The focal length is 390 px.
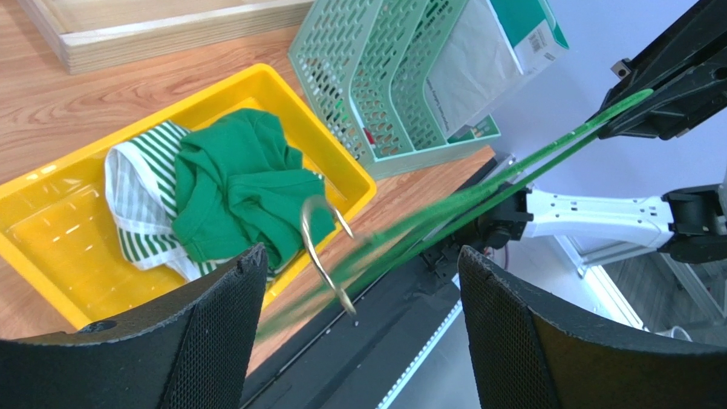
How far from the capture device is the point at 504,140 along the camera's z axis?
0.89m

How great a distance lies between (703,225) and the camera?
0.52 meters

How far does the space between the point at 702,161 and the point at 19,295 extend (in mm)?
985

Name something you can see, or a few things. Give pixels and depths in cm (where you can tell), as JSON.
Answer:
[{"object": "teal packet", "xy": [515, 8], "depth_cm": 51.3}, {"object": "green rack", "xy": [362, 60]}, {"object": "white label", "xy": [537, 43], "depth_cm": 49.2}]

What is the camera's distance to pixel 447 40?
2.015 ft

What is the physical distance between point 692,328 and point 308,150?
311.1 cm

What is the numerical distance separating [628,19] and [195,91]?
705 mm

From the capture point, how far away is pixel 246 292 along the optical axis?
12.3cm

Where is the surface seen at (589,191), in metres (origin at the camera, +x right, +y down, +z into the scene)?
(0.479, -0.028, 0.826)

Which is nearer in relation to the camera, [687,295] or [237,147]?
[237,147]

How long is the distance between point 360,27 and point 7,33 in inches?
16.42

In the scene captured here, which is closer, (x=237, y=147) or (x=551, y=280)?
(x=237, y=147)

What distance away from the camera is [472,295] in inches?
5.07

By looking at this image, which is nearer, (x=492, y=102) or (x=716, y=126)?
(x=492, y=102)

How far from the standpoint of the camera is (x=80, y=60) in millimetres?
461

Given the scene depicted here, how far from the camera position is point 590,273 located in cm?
88.2

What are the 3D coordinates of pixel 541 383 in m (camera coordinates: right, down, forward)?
(0.036, 0.036, 0.079)

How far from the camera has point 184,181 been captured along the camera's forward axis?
408mm
